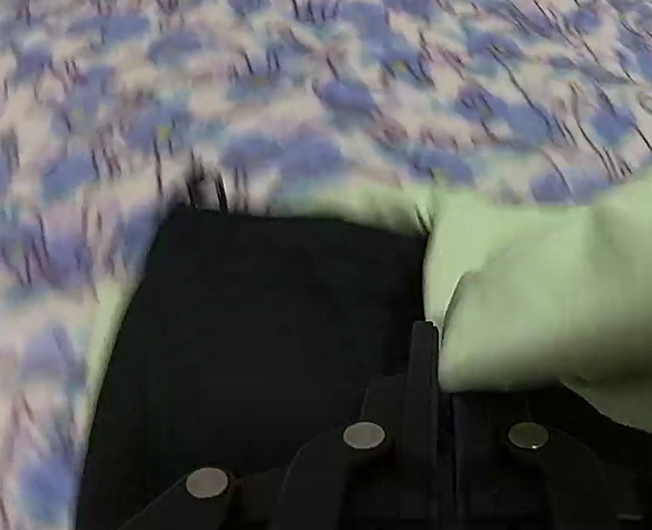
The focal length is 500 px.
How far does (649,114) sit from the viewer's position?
1.199 ft

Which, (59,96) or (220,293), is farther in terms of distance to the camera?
(59,96)

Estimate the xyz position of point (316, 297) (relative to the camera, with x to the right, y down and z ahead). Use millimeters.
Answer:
(-5, 16, 250)

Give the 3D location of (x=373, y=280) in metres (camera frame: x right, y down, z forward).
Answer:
(0.024, 0.008, 0.252)

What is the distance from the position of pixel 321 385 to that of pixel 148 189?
0.18 metres

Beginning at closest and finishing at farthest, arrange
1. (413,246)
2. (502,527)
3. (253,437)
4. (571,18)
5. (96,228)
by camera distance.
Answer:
(502,527)
(253,437)
(413,246)
(96,228)
(571,18)

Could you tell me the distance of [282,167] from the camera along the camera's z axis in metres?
0.33

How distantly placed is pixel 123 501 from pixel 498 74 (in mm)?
396

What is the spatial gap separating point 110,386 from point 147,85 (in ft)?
0.78

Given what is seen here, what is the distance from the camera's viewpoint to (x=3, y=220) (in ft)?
0.97

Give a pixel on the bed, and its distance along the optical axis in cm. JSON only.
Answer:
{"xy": [354, 26], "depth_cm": 39.6}

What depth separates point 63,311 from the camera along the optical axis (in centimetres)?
26.6

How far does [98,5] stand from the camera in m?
0.40

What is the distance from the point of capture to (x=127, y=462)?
0.678 ft

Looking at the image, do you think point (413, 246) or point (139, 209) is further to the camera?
point (139, 209)

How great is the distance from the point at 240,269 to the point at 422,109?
19.0 cm

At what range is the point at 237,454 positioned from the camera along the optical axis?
21.3 cm

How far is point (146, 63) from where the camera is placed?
37.2 cm
